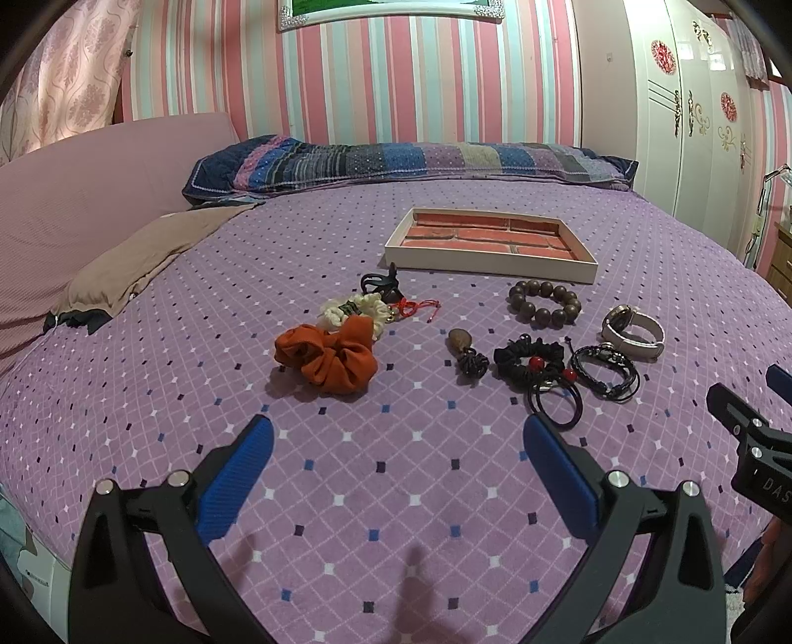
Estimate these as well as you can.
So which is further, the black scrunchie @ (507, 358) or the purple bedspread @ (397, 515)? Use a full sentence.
As for the black scrunchie @ (507, 358) and the purple bedspread, the farther away is the black scrunchie.
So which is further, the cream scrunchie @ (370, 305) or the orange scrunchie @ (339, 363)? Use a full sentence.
As for the cream scrunchie @ (370, 305) and the orange scrunchie @ (339, 363), the farther away is the cream scrunchie.
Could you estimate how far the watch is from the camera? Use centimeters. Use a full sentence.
Seen from the camera, the watch lies at a depth of 27.6 cm.
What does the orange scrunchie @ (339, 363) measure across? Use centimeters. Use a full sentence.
The width across the orange scrunchie @ (339, 363) works out to 5.5 cm.
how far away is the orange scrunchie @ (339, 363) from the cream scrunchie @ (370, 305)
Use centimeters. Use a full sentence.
The direct distance between the cream scrunchie @ (370, 305) and the orange scrunchie @ (339, 363) works out to 10.5 cm.
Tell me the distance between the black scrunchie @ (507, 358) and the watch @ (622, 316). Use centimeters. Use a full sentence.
The real-world distance between the black scrunchie @ (507, 358) and the watch @ (622, 316) is approximately 16.2 cm.
